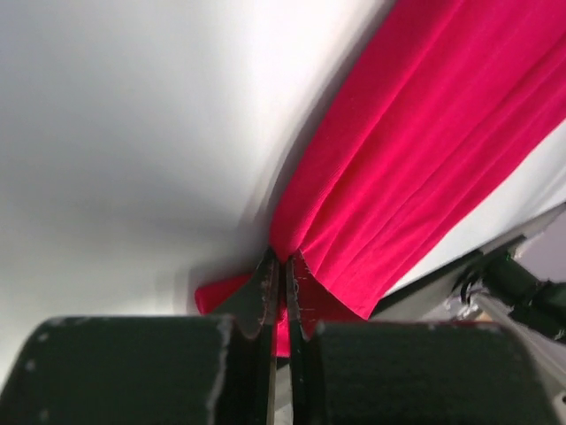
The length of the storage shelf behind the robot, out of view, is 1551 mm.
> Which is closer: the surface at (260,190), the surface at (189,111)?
The surface at (189,111).
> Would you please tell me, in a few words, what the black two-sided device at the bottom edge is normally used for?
Grasping and holding objects
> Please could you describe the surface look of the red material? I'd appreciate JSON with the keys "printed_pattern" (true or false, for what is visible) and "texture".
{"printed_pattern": false, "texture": "smooth, with long soft folds"}
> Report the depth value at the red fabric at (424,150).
6.6 inches.
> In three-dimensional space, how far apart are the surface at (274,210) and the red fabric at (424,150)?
3.4 inches.
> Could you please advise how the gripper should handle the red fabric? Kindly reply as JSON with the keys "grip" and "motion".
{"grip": "pinch a fold gently but firmly", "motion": "lift slowly so it doesn't slip or snag"}
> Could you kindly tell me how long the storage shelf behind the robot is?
The storage shelf is 1551 mm long.
